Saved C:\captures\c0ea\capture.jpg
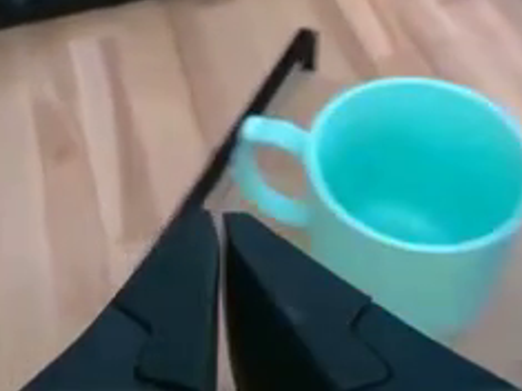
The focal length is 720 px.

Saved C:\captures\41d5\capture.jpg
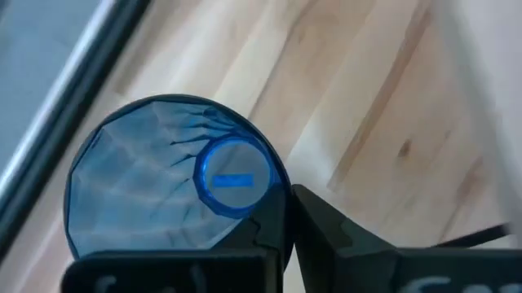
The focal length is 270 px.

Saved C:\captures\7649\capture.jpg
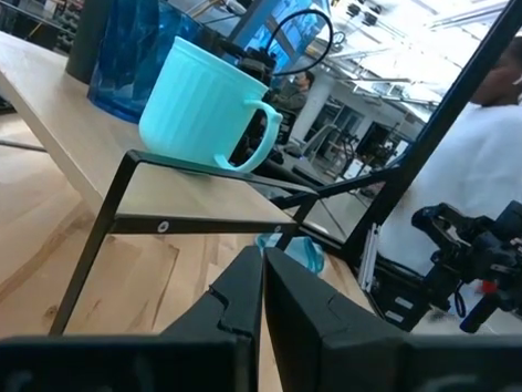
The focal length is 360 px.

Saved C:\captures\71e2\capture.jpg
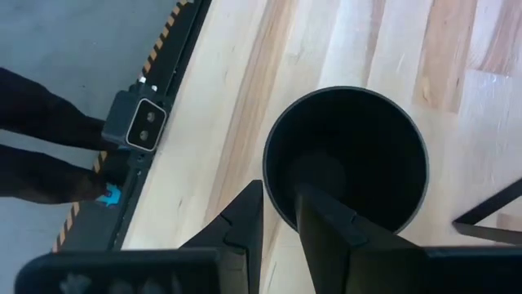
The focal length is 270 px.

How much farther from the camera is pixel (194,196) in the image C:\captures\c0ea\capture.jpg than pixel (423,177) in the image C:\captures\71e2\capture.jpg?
445 mm

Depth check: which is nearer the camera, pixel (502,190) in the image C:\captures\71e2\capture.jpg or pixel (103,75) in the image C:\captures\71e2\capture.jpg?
pixel (502,190) in the image C:\captures\71e2\capture.jpg

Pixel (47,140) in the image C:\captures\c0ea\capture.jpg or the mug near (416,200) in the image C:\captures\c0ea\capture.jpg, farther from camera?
pixel (47,140) in the image C:\captures\c0ea\capture.jpg

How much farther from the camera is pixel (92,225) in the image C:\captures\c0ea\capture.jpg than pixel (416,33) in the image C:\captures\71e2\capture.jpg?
286 mm

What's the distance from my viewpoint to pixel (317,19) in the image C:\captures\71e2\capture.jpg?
285 mm

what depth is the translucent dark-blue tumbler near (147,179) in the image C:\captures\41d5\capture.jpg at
126 mm

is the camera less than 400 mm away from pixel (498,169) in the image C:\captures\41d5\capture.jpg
yes

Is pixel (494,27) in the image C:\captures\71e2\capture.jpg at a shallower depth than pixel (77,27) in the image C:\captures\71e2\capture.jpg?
yes

